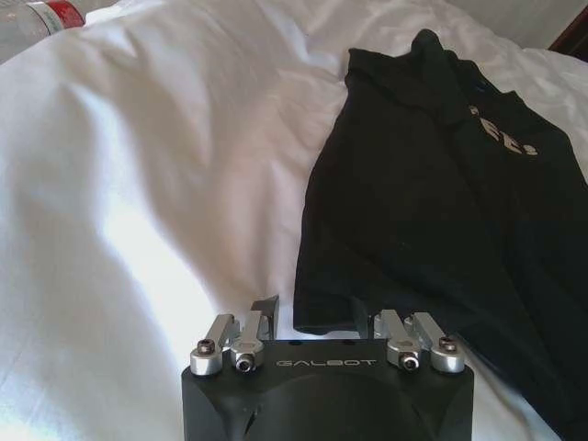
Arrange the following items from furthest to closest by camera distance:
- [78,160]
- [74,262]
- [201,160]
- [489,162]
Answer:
[489,162], [201,160], [78,160], [74,262]

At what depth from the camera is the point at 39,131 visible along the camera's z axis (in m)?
0.186

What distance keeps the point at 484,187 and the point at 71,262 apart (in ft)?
1.249

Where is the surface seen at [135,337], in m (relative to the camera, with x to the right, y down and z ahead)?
(-0.076, 0.053, 0.171)

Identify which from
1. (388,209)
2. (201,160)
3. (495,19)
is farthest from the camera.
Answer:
(495,19)

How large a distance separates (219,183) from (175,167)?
1.32 inches

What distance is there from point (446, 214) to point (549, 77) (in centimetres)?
111.2

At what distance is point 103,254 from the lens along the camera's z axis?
18.0 centimetres

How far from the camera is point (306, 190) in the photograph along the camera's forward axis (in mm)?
282

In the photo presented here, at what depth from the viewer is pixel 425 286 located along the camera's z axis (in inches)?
10.21

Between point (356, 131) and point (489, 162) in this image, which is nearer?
point (356, 131)

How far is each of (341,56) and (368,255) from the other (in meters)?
0.372

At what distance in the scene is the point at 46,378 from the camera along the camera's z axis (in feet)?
0.466

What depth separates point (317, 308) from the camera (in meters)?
0.220

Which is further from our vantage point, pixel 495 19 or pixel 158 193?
pixel 495 19

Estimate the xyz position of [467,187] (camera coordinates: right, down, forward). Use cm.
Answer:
(17.0, -3.7, 35.6)

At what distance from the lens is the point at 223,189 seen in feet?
0.824

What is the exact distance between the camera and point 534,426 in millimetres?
240

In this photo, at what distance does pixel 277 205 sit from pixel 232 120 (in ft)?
0.294

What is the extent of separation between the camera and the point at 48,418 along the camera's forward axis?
137mm

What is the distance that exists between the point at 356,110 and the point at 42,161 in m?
0.306

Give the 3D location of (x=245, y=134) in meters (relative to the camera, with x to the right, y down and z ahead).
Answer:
(-0.041, -0.076, 0.302)
